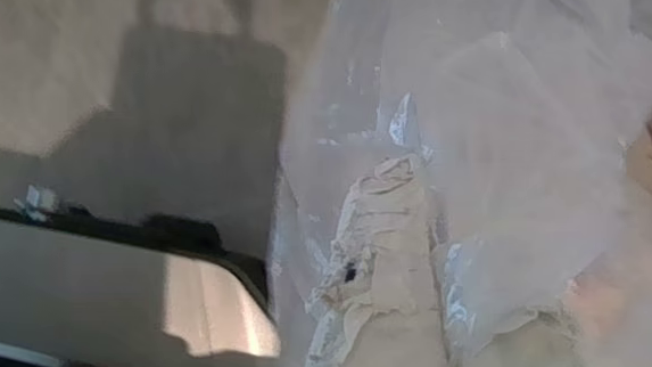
Depth reading at pixel (95, 146) (inches)? Round it. Answer: 33
For the log: distance between pixel (239, 352) and pixel (294, 74) (inches)? Round it. Answer: 14
I wonder if pixel (13, 271) is further away from the camera than pixel (99, 21). Reply YES or NO. Answer: NO
Looking at this photo, would you say pixel (294, 74) is nearer to the camera than pixel (239, 352)? Reply YES or NO. Answer: NO
Depth reading at pixel (34, 148) (inches)? Round it. Answer: 33
What is the distance between the camera and pixel (44, 48) (inches)? Round it. Answer: 33
Based on this photo, what's the distance between pixel (95, 146) and pixel (44, 48) (inches)? Round it. Answer: 5
